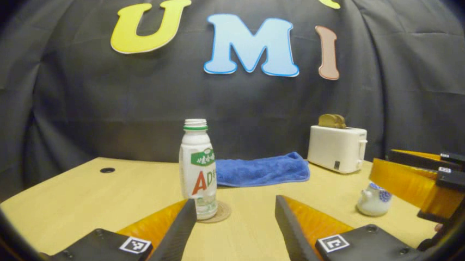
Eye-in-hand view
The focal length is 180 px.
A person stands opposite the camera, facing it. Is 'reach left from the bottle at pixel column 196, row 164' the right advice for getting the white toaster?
yes
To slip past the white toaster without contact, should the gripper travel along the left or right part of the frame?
left
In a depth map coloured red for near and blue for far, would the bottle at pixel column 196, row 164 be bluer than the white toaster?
no
